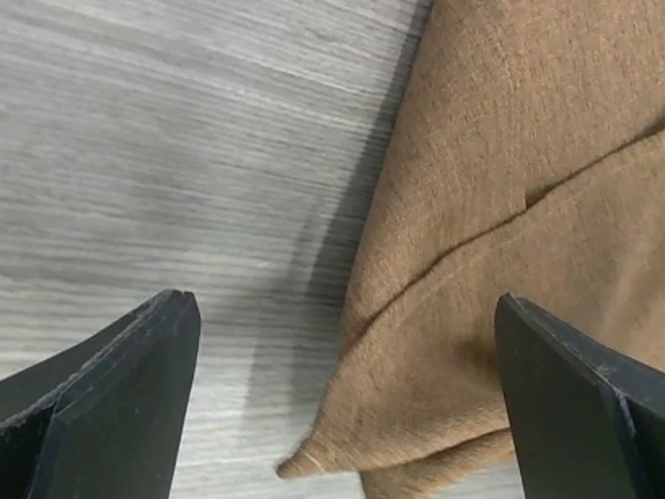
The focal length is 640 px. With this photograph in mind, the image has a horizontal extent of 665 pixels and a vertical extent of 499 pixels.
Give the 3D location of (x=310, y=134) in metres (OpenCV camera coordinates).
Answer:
(-0.007, -0.038, 0.209)

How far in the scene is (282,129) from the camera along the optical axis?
0.671 ft

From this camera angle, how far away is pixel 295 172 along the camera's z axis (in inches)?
8.23

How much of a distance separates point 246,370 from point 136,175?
2.86 inches

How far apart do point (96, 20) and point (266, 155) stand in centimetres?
6.1

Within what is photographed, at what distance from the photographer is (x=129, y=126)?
181mm

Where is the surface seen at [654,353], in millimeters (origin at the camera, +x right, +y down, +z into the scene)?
(161, 52, 312)

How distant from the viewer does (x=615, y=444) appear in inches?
3.27

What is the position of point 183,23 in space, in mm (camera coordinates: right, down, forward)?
(-43, -65, 183)

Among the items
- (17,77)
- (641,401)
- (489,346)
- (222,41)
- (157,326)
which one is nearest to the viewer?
(641,401)

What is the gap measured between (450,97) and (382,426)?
0.383 ft

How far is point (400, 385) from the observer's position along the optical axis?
22.4cm

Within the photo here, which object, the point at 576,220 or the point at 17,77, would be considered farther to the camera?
the point at 576,220

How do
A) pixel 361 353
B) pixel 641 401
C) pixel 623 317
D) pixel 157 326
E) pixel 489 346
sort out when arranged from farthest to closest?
pixel 623 317 → pixel 489 346 → pixel 361 353 → pixel 157 326 → pixel 641 401

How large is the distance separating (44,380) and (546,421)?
82 mm

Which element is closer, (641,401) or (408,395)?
(641,401)

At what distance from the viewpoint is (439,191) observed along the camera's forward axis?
227 millimetres

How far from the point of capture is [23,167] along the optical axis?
0.17 m

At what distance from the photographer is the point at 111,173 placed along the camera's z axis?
18.0 cm

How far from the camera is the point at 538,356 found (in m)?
0.12

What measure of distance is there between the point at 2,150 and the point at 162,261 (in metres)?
0.05

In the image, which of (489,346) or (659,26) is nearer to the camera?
(489,346)

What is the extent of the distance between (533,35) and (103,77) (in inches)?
6.59
